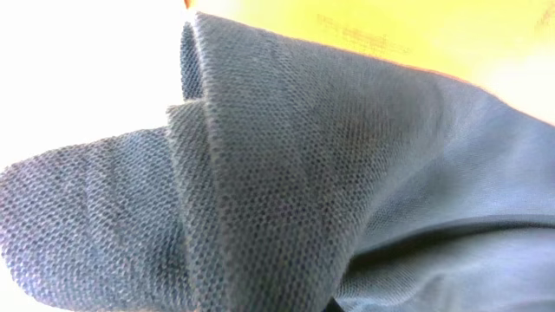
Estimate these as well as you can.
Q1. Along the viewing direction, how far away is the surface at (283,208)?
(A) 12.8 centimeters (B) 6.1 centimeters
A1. B

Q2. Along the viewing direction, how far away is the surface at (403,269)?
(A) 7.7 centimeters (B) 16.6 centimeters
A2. B

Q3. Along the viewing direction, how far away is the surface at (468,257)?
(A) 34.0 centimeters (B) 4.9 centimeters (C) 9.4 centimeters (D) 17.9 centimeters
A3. D

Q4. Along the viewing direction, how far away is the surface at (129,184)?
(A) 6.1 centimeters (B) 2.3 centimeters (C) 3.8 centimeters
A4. A

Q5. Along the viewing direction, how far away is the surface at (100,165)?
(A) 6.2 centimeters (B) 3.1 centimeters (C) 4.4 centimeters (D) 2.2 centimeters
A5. A

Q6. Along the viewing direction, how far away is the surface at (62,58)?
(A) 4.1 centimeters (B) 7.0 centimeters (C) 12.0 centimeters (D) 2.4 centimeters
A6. C

